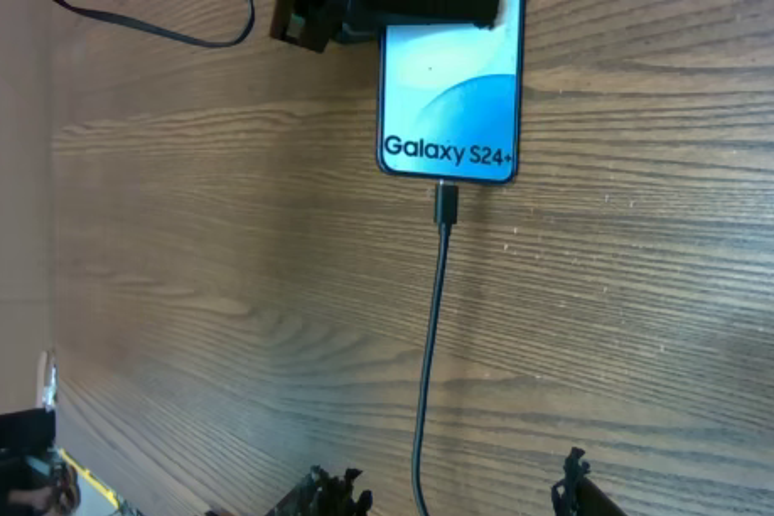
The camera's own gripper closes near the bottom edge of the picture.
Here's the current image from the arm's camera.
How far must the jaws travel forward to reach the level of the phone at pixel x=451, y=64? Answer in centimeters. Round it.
Counting only the direction the gripper points, the phone at pixel x=451, y=64 is ahead of the jaw tips by 25 cm.
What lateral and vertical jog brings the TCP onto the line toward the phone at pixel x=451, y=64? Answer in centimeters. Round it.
The in-plane displacement between the gripper axis and the phone at pixel x=451, y=64 amounts to 1 cm to the left and 6 cm up.
